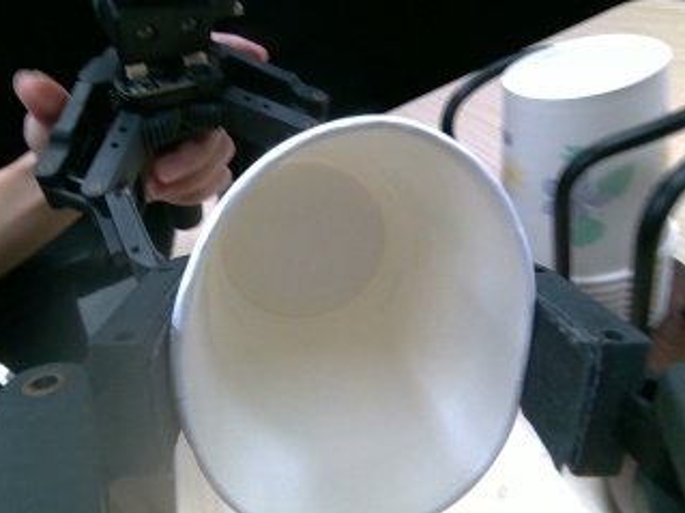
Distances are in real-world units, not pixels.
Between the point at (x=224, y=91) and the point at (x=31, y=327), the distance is 0.327m.
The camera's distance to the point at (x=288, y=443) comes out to 0.093m.
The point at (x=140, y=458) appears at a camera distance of 0.062m.
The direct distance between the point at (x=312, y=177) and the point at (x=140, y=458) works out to 0.085m.
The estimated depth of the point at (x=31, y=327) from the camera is 0.401m.
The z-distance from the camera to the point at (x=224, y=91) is 0.214m.
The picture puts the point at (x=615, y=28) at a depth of 0.514m.
